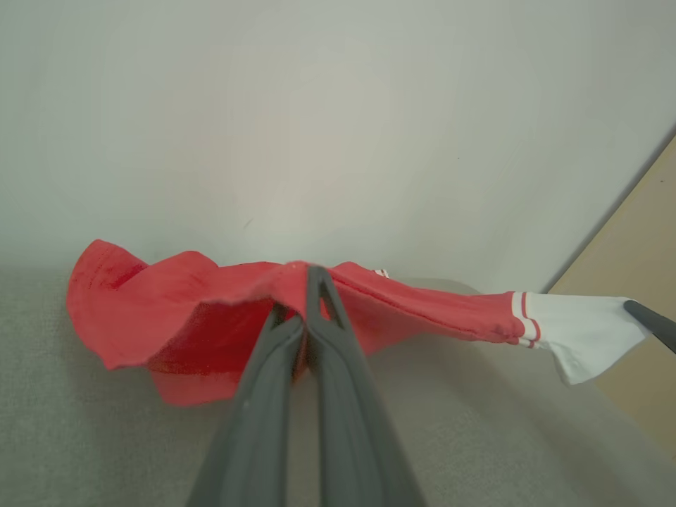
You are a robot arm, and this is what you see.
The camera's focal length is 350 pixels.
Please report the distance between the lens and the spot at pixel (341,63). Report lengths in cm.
47.2cm
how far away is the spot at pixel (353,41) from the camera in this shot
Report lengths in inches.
18.4in
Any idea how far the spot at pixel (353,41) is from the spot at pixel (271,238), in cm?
29.9cm
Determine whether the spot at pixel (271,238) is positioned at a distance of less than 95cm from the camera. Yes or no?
Yes
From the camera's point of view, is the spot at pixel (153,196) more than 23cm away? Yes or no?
Yes
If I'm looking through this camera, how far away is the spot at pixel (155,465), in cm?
18.7cm
